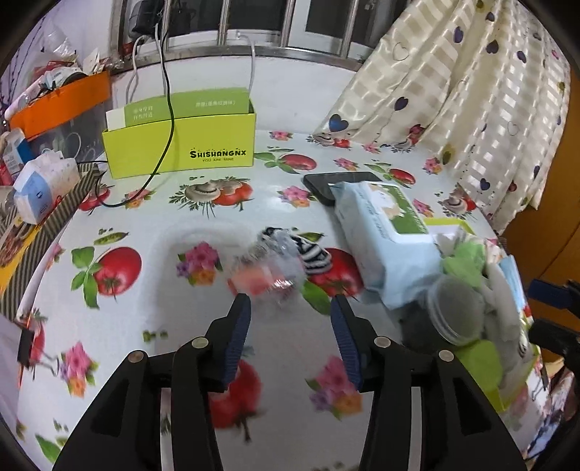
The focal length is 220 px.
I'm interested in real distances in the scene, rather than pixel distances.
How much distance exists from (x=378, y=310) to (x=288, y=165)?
290 millimetres

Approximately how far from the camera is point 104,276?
18.2 centimetres

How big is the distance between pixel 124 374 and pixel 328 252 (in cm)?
22.8

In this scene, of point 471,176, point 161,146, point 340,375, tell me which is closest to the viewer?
point 340,375

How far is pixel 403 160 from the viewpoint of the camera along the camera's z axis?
0.499 m

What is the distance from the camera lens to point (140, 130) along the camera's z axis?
0.257 metres

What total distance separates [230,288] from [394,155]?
0.537 meters

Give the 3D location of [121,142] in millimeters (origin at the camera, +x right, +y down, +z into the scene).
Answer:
(-272, -163, 259)

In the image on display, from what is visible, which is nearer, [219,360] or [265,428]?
[219,360]

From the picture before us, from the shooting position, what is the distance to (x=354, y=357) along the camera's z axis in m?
0.074

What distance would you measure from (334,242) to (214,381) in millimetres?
223

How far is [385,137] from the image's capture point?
1.672 ft

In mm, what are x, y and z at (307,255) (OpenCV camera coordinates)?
(18, 12, 214)

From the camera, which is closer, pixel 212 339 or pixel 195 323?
pixel 212 339

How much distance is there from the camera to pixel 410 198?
15.10 inches

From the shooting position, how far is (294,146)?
0.455 m

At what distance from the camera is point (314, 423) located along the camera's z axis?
0.421 ft

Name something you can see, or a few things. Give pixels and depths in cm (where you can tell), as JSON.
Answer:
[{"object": "clear bag", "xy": [266, 270]}, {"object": "striped sock", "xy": [314, 255], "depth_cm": 21.7}, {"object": "tablecloth", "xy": [152, 225], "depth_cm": 24.3}]
